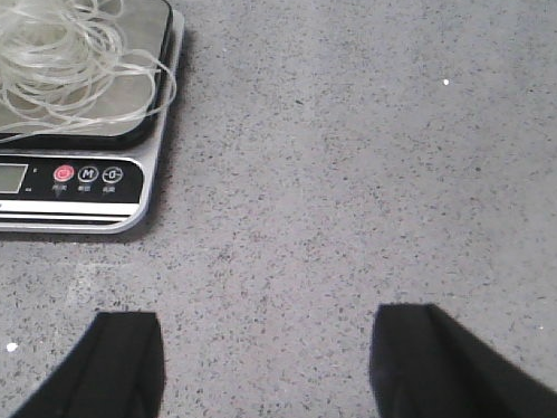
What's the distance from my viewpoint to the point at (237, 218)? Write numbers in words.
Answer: thirteen inches
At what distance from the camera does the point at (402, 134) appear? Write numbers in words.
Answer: fifteen inches
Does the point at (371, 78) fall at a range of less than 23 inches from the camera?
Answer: yes
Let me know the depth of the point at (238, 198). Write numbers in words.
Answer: thirteen inches
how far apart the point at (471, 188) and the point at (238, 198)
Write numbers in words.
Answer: six inches
